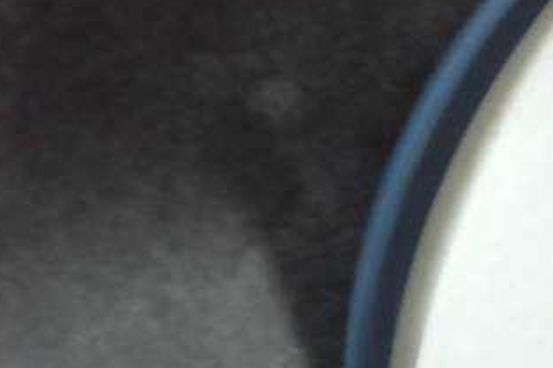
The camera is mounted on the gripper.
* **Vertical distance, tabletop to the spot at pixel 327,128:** 0 millimetres
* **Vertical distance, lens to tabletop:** 140 millimetres
